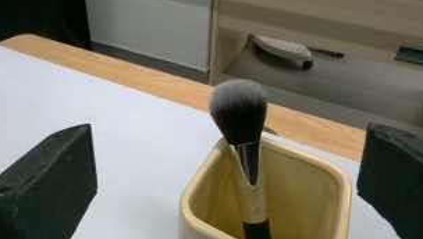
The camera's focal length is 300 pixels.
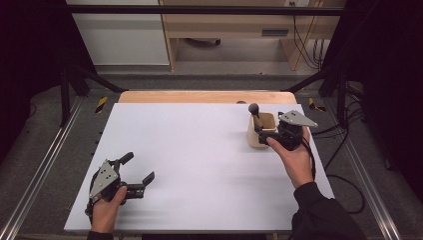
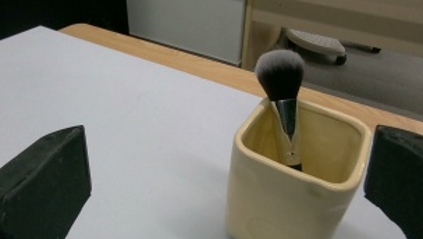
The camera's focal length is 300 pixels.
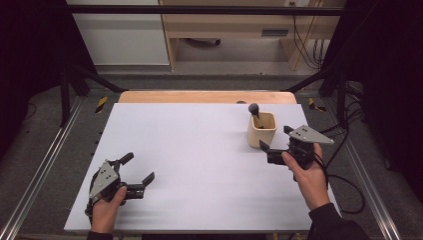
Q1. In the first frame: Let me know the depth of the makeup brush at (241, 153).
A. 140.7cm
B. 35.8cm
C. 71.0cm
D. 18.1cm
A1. D.

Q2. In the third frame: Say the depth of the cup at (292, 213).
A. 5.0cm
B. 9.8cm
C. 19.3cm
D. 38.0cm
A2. C.

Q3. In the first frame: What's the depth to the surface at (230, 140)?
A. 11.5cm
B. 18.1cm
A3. B.

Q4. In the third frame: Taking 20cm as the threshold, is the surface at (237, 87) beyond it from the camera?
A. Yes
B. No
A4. A.

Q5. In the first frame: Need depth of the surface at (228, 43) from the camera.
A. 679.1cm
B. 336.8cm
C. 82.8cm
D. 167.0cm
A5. D.

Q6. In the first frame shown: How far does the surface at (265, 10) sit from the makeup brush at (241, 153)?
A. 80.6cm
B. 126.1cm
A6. B.

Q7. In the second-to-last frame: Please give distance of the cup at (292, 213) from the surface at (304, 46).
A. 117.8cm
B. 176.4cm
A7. B.

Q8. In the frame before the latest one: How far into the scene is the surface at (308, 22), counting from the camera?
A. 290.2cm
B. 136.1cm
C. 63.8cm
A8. B.

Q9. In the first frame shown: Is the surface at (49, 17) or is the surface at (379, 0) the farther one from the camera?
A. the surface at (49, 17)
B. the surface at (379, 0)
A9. A.

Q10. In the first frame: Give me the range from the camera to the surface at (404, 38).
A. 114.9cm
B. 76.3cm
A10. A.

